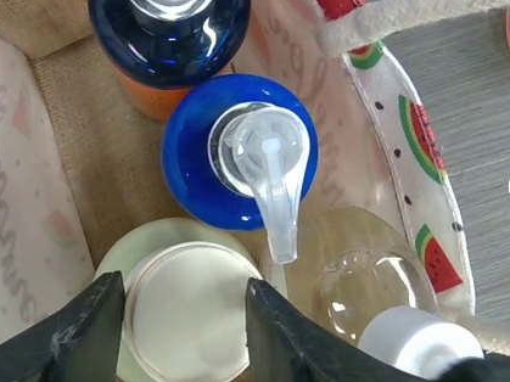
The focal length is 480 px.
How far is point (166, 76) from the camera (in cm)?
16.1
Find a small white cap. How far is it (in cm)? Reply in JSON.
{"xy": [410, 340], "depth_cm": 12.8}
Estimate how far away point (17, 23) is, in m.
0.212
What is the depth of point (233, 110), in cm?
14.4
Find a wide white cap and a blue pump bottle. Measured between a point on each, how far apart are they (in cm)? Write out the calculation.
Wide white cap: at (185, 315), depth: about 14.8 cm
Blue pump bottle: at (240, 140), depth: about 12.2 cm
Difference across the image: about 5.1 cm
Depth difference = 14.8 - 12.2 = 2.6 cm
Total distance = sqrt(difference across the image^2 + depth difference^2) = sqrt(5.1^2 + 2.6^2) = 5.7 cm
